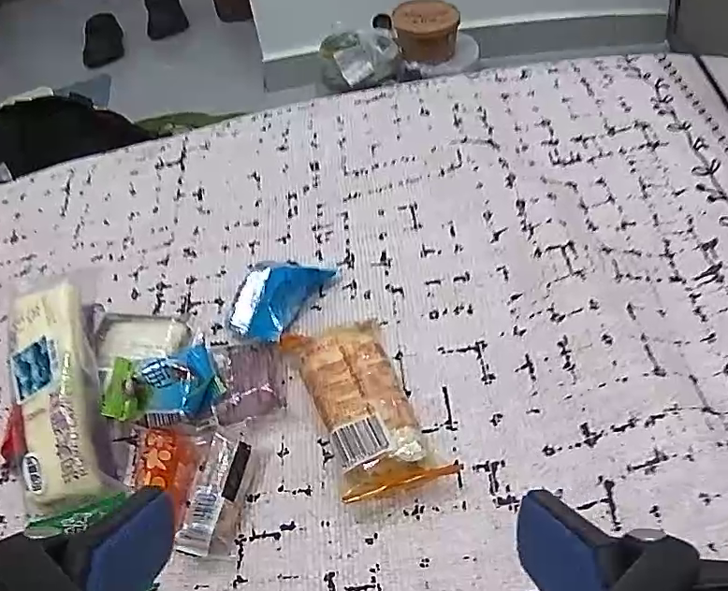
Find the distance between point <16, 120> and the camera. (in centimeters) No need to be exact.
114
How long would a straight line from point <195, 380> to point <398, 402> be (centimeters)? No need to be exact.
10
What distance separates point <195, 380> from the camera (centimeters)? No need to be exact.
32
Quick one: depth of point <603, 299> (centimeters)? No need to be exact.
34
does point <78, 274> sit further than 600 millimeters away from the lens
No.
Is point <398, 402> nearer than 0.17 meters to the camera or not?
No.
